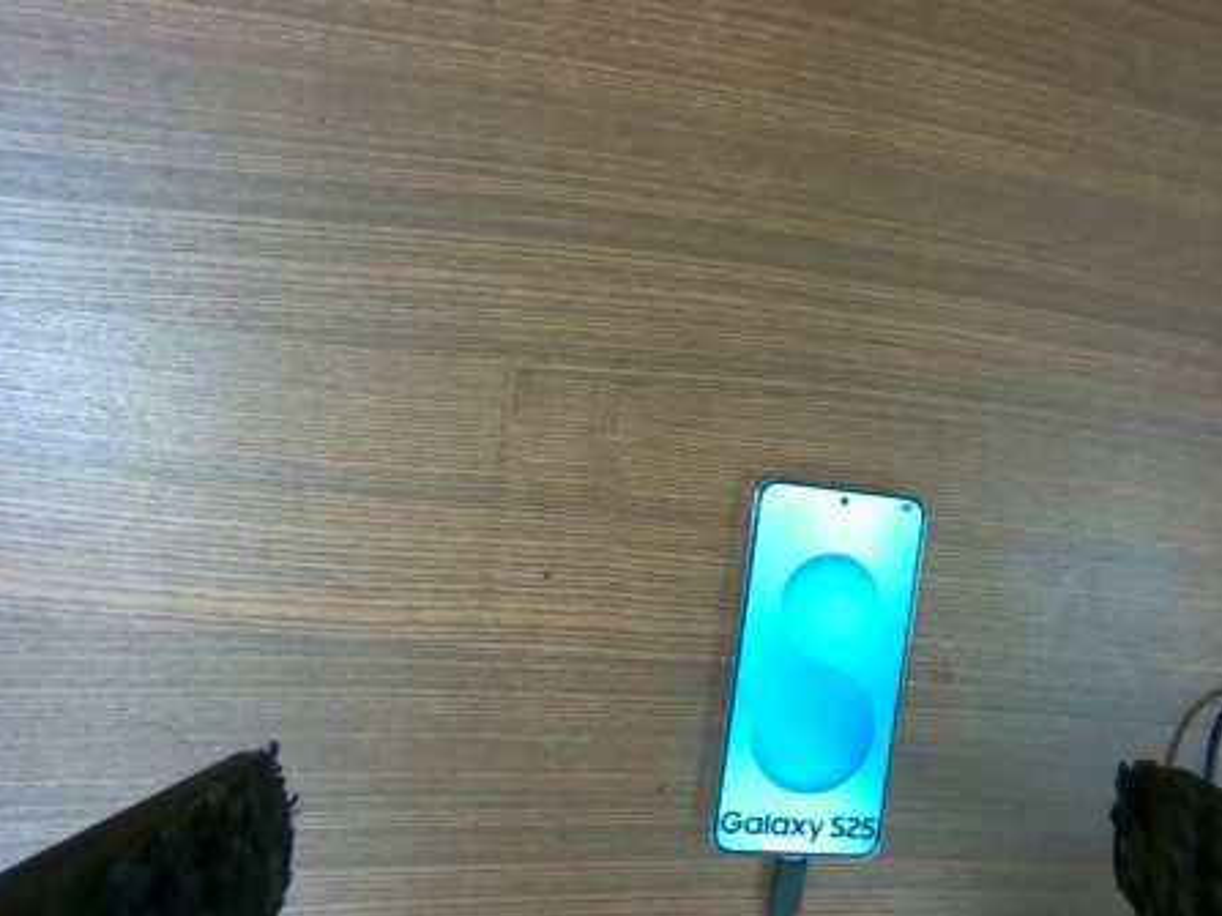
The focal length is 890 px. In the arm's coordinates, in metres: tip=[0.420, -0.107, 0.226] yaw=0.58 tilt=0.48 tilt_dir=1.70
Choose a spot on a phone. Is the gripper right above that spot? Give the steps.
Phone: at (837, 537)
Going straight down, the gripper lands at: (573, 569)
Offset right in the picture: about 0.101 m
Offset up in the picture: about 0.012 m
Picture right, in the arm's axes = (cos(yaw), sin(yaw)) = (cos(0.58), sin(0.58)) = (0.836, 0.548)
Picture up, in the arm's axes = (-sin(yaw), cos(yaw)) = (-0.548, 0.836)
Move = offset right * picture right + offset up * picture up = 0.101 * (0.836, 0.548) + 0.012 * (-0.548, 0.836) = (0.078, 0.065) m
New position = tip + move = (0.420, -0.107) + (0.078, 0.065) = (0.498, -0.042) m
Length of the move = sqrt(0.078^2 + 0.065^2) = 0.102 m
Lined up (within 0.02 m)? 0.102 >= 0.02, so no
